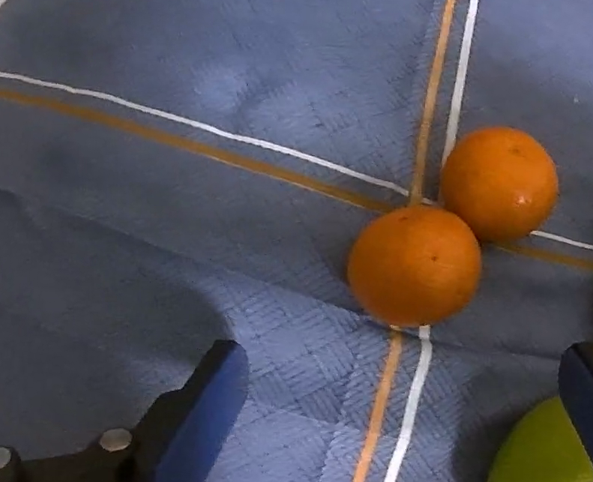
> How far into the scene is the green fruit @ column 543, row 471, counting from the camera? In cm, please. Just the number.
10.3
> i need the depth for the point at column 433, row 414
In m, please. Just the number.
0.132
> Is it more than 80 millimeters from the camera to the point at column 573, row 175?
Yes.
